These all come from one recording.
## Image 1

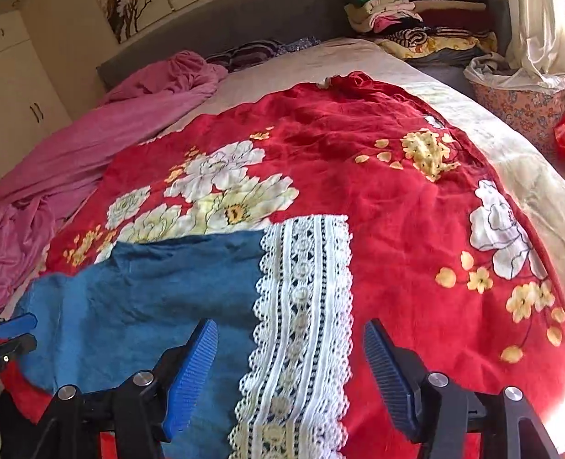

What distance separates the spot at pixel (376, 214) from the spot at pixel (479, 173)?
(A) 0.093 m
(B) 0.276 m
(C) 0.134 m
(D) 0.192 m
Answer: C
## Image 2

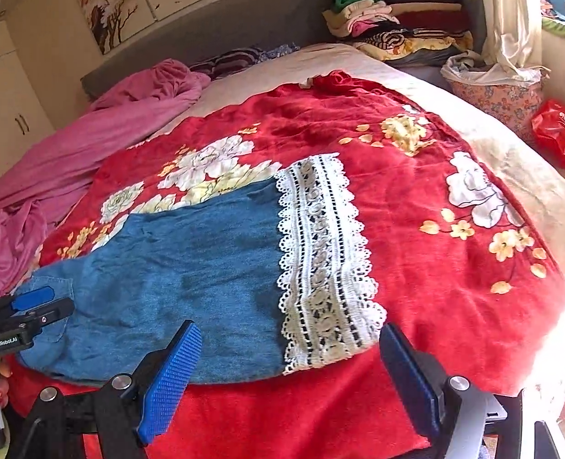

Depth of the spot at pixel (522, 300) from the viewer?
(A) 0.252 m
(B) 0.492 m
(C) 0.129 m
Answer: C
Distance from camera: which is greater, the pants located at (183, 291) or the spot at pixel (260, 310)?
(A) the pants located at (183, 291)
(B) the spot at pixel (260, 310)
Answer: A
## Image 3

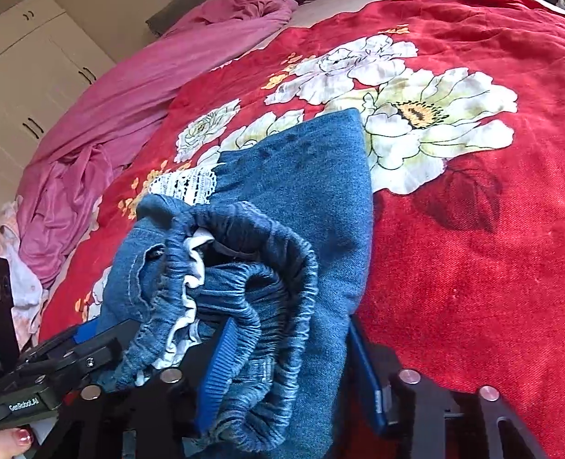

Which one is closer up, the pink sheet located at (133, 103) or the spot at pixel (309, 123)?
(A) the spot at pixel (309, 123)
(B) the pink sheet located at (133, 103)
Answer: A
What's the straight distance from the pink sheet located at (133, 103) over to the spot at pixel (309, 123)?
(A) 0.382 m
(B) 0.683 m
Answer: B
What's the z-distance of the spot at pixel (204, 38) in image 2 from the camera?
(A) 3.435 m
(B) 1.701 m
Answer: B
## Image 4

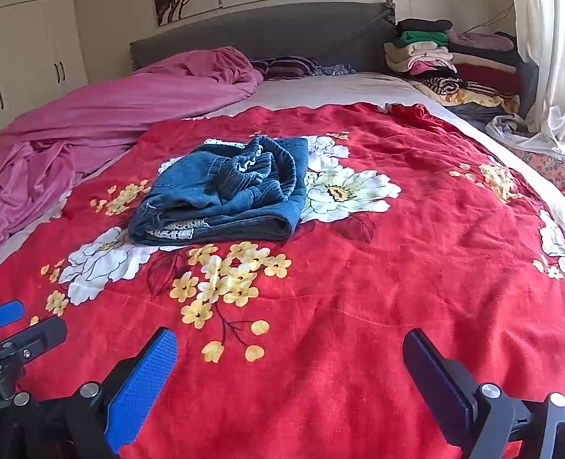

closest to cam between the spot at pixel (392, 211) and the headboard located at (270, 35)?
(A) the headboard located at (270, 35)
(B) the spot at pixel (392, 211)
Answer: B
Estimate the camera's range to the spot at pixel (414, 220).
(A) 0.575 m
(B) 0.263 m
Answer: B
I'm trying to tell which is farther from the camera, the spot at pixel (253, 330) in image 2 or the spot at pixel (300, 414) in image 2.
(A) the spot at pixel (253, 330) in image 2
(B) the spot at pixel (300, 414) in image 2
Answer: A
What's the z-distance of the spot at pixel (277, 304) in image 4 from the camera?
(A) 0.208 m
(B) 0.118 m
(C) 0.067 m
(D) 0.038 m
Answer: A
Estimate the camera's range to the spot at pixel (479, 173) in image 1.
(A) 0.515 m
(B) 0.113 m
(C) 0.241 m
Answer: C
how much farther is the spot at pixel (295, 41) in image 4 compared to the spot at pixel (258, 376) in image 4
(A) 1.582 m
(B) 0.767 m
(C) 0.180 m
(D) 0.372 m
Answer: A
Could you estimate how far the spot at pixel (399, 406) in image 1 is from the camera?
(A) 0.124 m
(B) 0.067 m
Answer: B
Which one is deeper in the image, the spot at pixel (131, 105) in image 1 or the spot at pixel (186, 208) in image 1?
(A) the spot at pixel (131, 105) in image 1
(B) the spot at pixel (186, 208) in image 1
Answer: A
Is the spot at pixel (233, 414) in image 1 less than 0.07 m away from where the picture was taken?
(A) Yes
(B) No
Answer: B
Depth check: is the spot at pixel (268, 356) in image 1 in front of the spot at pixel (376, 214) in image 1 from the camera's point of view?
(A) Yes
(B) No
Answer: A
